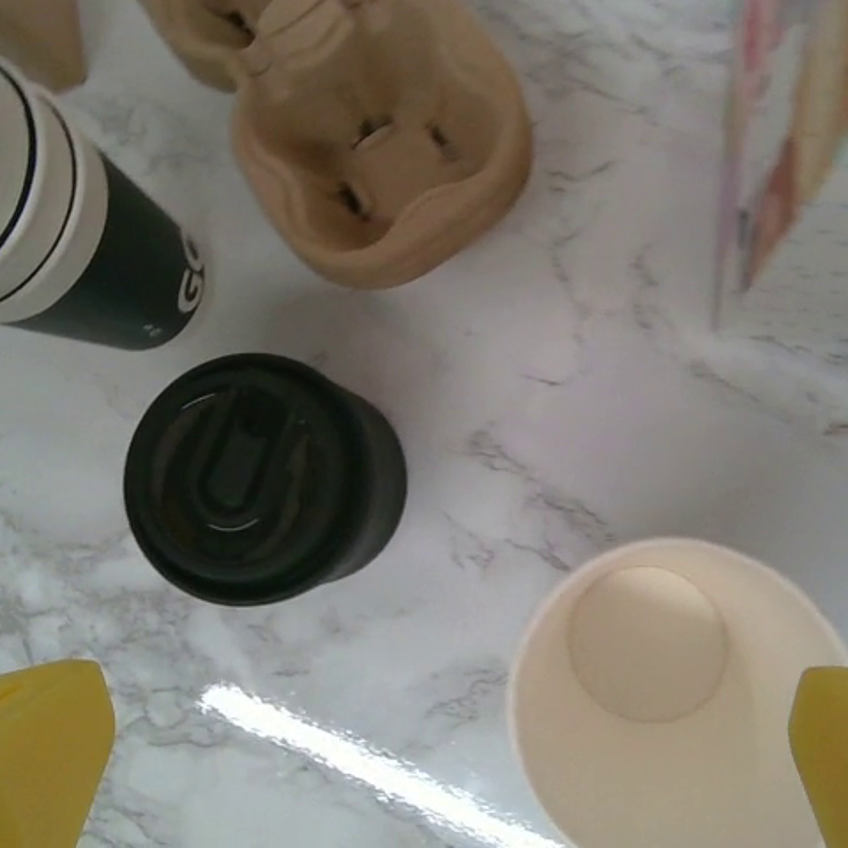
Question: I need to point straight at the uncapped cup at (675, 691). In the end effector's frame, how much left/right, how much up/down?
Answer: Right by 8.9 centimeters / down by 13.7 centimeters

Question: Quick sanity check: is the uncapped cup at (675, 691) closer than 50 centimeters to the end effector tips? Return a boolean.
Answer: True

